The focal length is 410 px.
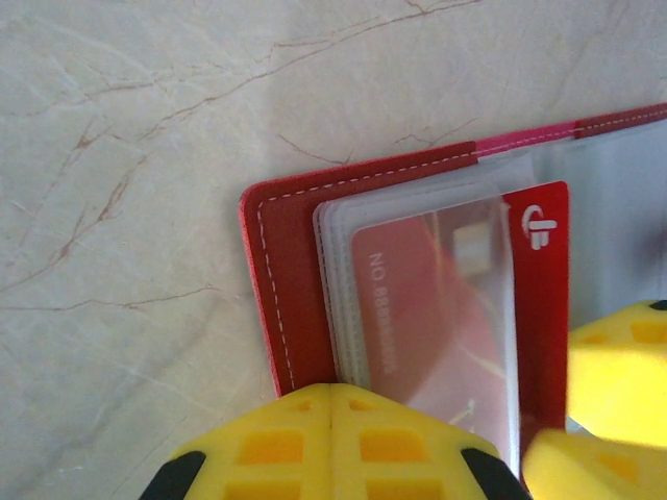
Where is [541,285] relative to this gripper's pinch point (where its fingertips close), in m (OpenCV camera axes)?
(0.051, -0.027, 0.006)

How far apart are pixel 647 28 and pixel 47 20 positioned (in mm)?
166

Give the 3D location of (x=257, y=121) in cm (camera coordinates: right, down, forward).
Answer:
(-1.4, -2.5, 8.0)

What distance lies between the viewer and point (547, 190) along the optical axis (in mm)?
92

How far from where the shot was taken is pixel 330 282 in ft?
0.278

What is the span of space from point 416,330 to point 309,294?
26mm

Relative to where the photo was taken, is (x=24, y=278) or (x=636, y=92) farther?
(x=636, y=92)

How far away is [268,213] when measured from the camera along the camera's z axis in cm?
8.1

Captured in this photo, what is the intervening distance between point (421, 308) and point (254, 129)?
2.04 inches

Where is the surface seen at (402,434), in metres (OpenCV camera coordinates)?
(0.013, 0.032, 0.070)

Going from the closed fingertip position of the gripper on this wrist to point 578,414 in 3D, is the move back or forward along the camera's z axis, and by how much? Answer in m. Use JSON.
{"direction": "forward", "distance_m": 0.019}

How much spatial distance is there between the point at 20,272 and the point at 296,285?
0.157 feet

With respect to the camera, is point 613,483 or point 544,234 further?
point 544,234

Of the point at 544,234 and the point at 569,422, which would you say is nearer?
the point at 544,234

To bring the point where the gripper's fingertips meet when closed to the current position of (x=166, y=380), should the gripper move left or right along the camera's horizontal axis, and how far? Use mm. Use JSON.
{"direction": "left", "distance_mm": 32}

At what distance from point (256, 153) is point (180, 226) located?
0.067ft

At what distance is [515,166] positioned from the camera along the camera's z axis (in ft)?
0.312

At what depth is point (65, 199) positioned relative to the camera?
0.067 m

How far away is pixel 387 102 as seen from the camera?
0.303 feet

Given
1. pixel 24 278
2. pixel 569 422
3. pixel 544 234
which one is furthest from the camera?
pixel 569 422

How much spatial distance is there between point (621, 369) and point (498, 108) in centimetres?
7.4

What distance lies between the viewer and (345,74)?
8.7 centimetres

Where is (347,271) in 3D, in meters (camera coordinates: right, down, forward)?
(0.004, 0.004, 0.083)

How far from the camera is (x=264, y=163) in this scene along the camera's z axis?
8.2 centimetres

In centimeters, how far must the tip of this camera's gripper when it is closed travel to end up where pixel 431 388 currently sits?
2.4

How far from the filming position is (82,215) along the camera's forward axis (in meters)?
0.069

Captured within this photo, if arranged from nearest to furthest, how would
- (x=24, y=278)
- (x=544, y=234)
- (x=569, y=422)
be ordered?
(x=24, y=278) < (x=544, y=234) < (x=569, y=422)
